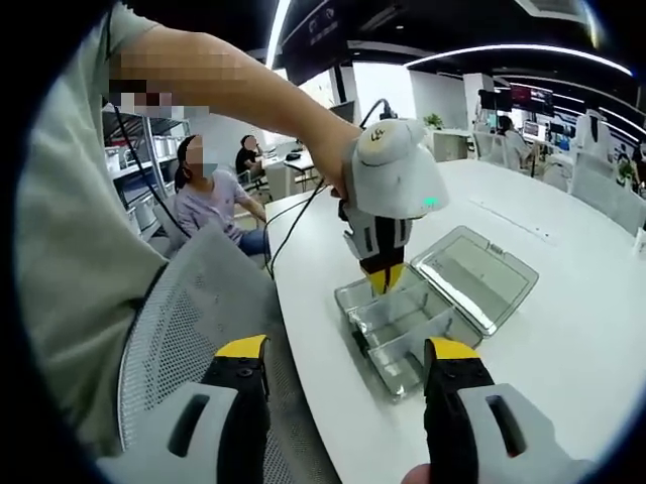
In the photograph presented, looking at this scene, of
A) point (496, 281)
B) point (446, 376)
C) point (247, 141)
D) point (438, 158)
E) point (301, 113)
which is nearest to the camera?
point (446, 376)

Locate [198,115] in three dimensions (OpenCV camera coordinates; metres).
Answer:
(-2.382, -2.208, 2.521)

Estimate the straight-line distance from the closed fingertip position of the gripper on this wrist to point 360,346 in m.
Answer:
0.098

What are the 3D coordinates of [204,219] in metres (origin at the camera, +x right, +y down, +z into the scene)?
(-0.639, -0.124, 0.864)

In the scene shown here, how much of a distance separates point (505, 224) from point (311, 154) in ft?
1.646

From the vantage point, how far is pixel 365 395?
0.625ft

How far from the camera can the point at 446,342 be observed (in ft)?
0.301

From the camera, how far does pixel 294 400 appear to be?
0.204m

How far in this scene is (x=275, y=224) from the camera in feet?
2.027

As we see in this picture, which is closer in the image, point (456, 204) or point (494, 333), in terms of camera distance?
point (494, 333)

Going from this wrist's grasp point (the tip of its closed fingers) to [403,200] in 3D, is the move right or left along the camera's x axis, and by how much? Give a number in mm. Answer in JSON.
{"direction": "right", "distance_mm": 33}

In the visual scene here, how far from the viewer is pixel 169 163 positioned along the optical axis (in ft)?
6.697

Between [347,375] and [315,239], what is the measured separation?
1.104 feet

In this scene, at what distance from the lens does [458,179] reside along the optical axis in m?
0.738

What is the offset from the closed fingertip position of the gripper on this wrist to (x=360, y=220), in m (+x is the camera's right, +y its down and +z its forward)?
(0.011, -0.080, 0.080)

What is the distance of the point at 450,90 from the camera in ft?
12.257

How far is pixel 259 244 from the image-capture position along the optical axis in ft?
3.828

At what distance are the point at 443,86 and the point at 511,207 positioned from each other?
5.388m

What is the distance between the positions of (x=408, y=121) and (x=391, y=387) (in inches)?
8.40

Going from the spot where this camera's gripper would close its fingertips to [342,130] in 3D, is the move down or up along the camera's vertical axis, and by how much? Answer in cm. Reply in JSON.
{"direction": "up", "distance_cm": 16.6}

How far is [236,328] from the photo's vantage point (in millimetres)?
244

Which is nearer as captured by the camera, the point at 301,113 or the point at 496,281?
the point at 301,113

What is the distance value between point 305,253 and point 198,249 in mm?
237

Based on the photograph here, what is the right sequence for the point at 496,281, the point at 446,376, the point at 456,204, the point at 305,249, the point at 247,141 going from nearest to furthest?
the point at 446,376
the point at 496,281
the point at 305,249
the point at 456,204
the point at 247,141

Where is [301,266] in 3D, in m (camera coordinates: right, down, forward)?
(-0.074, 0.043, 0.419)

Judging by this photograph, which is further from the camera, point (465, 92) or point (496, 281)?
point (465, 92)
